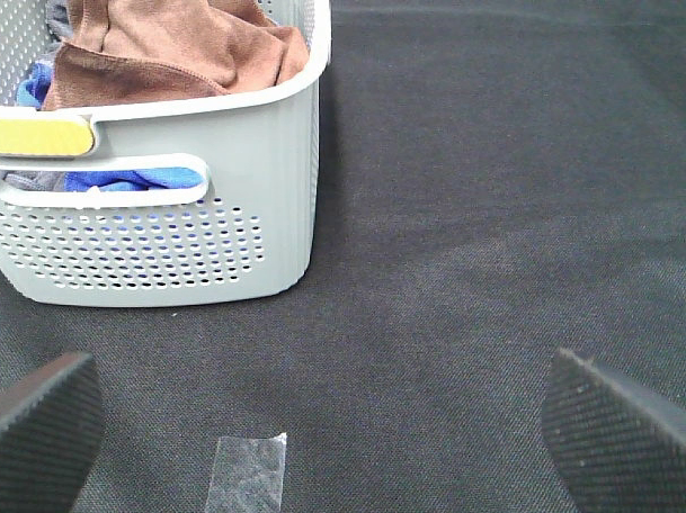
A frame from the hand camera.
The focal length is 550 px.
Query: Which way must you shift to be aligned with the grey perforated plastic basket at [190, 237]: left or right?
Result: left
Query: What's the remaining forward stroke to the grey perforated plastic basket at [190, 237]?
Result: 23.7 centimetres
